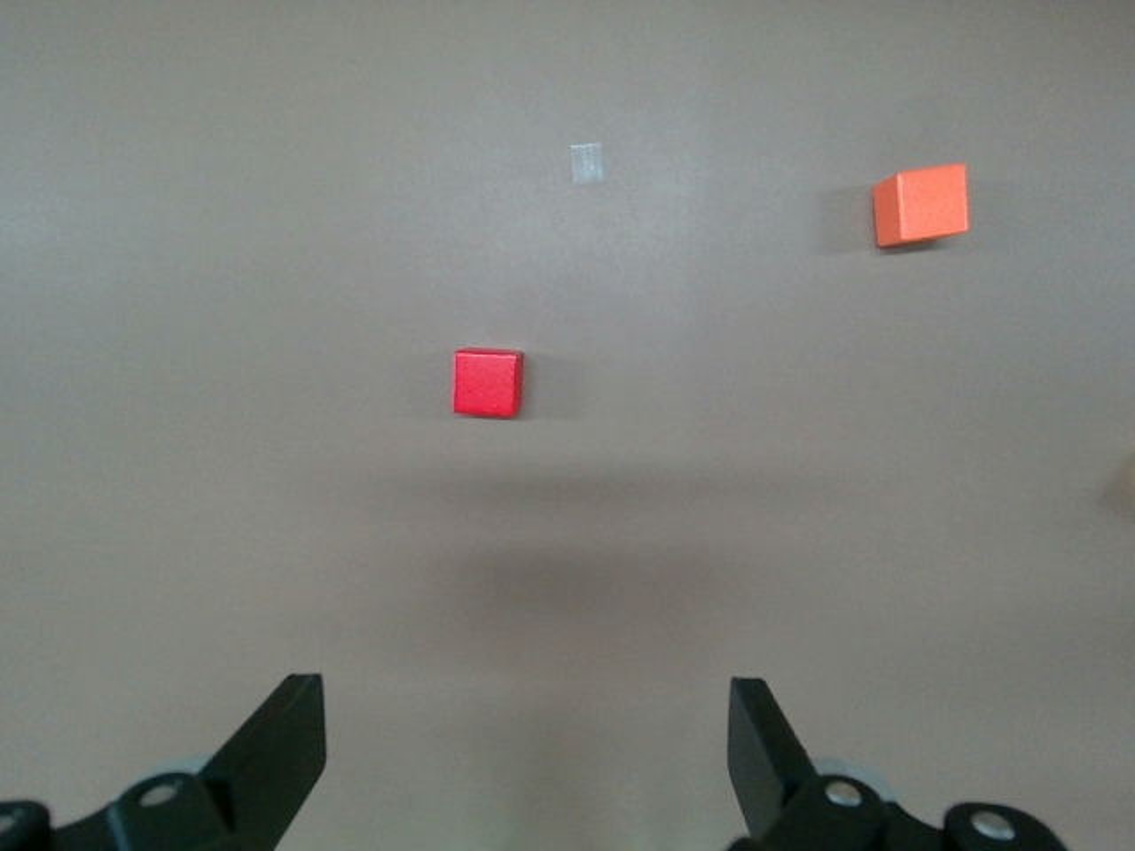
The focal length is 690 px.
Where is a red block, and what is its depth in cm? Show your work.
Pixel: (486, 373)
Edge pixels: (455, 381), (522, 384)
Size in pixels = √((522 − 455)² + (384 − 381)²) = 67 px
True size ≈ 5.3 cm
Depth = focal length × true size ÷ size in pixels = 690 × 5.3 ÷ 67 = 54.6 cm
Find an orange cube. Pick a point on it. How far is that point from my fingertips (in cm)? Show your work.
Where the fingertips would meet: pixel (529, 692), depth ≈ 16.4 cm
Orange cube: pixel (924, 202), depth ≈ 50.6 cm
Ahead = object depth − fingertip depth = 50.6 − 16.4 = 34.2 cm
Right of the fingertips ≈ 27.1 cm
Down from the fingertips ≈ -23.3 cm
Total distance = √(ahead² + right² + down²) = √(34.2² + 27.1² + (-23.3)²) = 49.5 cm
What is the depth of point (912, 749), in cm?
62.7
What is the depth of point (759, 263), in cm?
55.8
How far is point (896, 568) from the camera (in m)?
0.598
